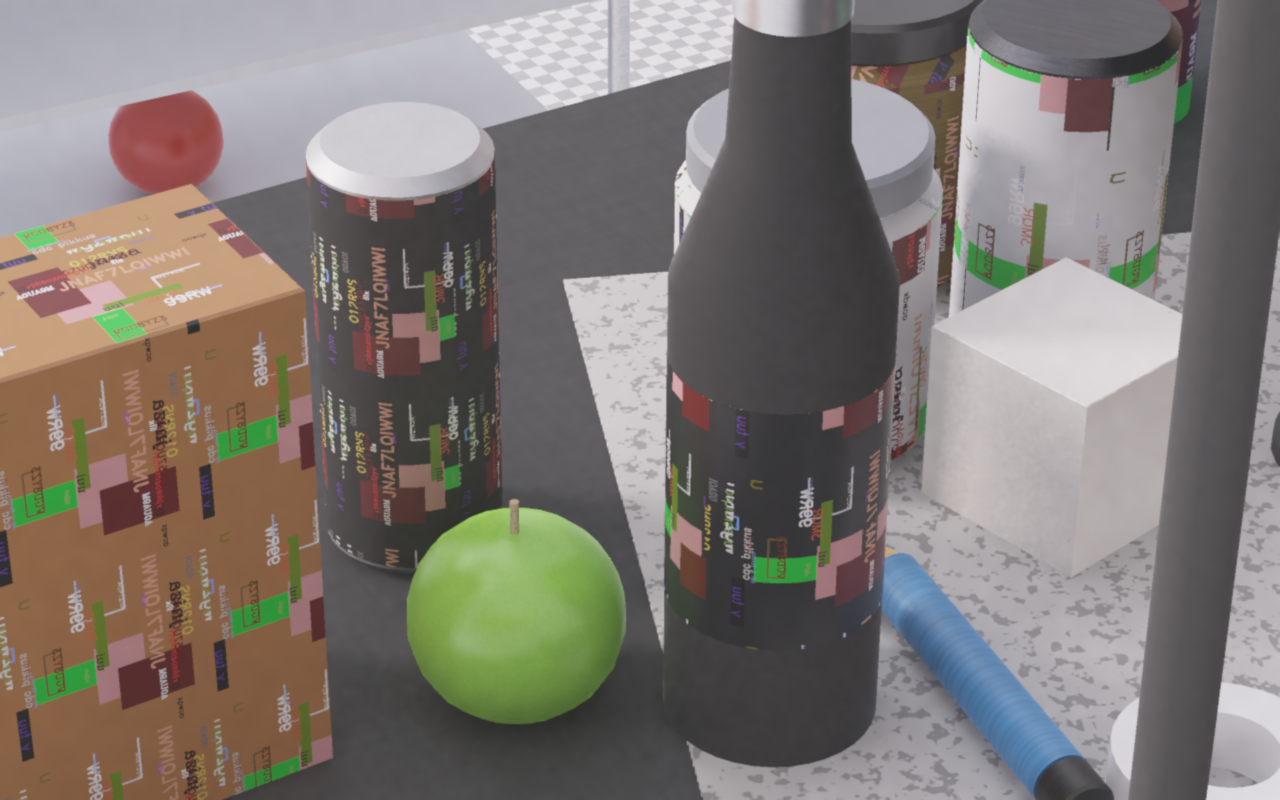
[request] How far into the scene is the cube at (1053, 414), counting from the camera?
A. 93.5 cm B. 58.7 cm
[reply] A
[request] What is the depth value of pixel (880, 179)?
A. 26.3 cm B. 13.9 cm C. 94.4 cm D. 49.8 cm
[reply] C
[request] How far into the scene is the can at (405, 327), counting from the camera?
A. 166.0 cm B. 304.0 cm C. 556.4 cm D. 90.7 cm
[reply] D
